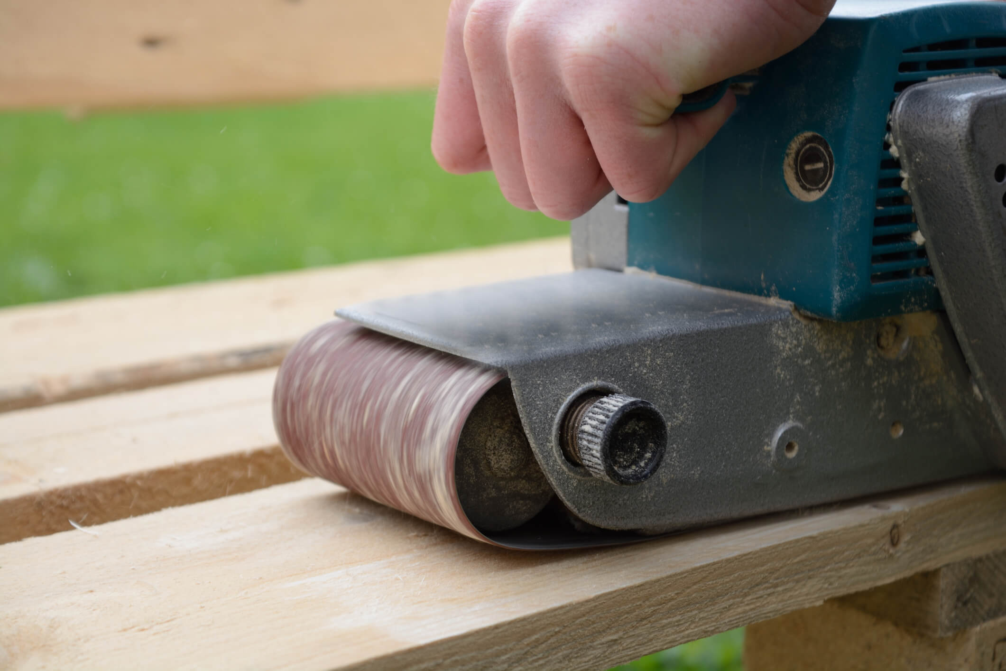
From the viewpoint of this photo, the metal bolt seen at (614,438) is 44.1 centimeters away.
From point (739,97) to point (734,374) it is 8.7 centimeters.
The camera depth at point (742,451) is 48.3 centimeters.
From the viewpoint of this photo, the dark gray metal casing seen at (714,390) is 47.8 centimeters away.
The distance from the camera to the sander front roller seen at (409,430) is 46.5 centimeters.
